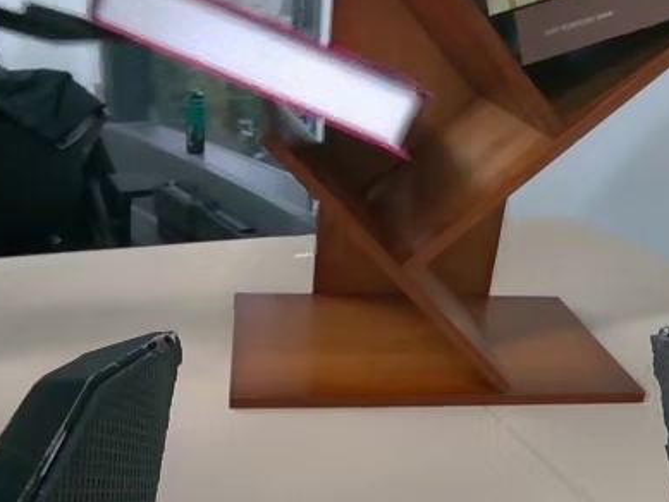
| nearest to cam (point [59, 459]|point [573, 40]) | point [59, 459] |
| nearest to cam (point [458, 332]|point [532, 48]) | point [532, 48] |
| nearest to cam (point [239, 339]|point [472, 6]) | point [472, 6] |
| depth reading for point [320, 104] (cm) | 36.1 |
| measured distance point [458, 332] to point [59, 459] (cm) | 41.2 |
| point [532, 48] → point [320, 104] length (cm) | 12.5 |
